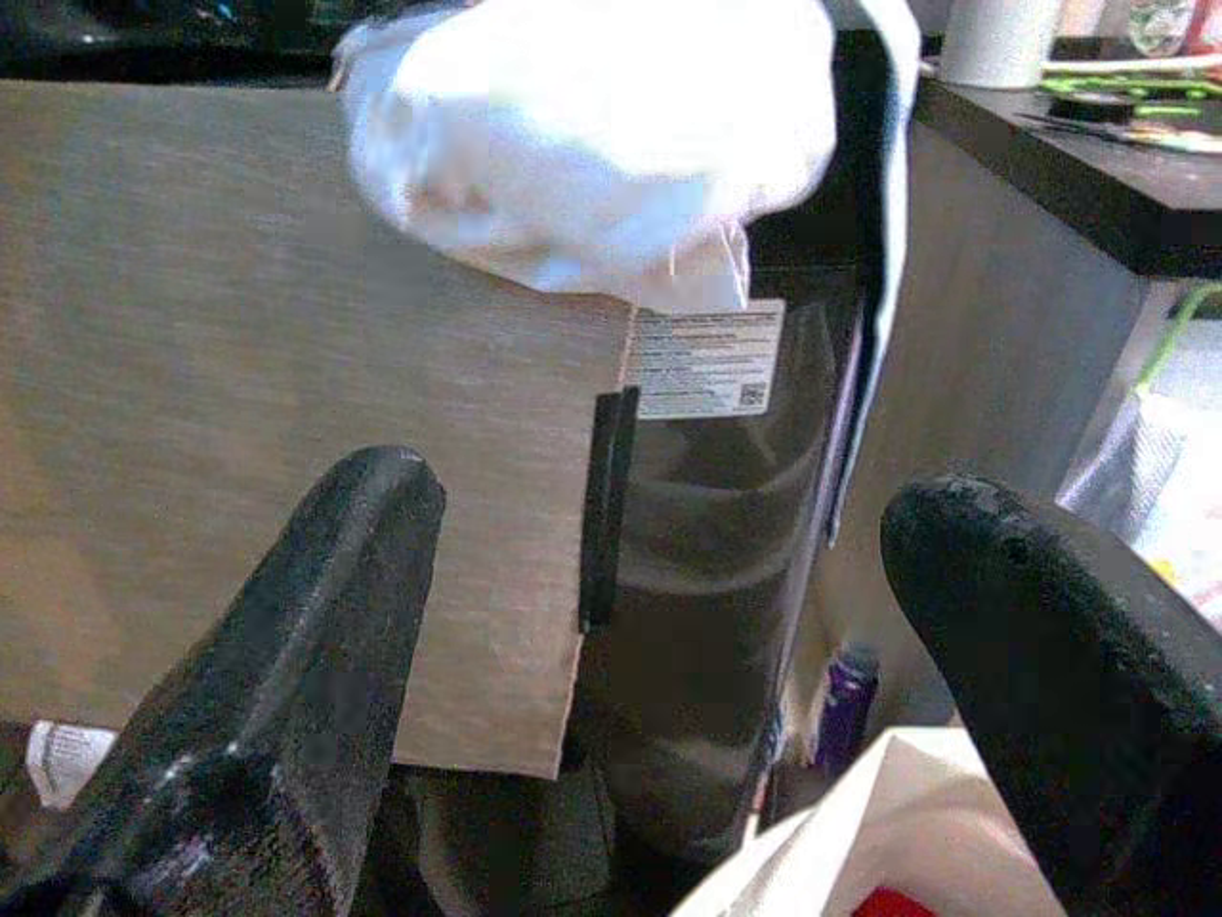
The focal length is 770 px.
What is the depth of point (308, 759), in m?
0.062
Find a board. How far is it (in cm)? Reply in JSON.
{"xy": [268, 381], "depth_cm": 30.0}
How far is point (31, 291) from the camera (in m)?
0.287
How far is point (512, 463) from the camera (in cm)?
31.9
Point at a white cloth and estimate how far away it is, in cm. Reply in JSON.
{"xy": [592, 132], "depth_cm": 21.4}
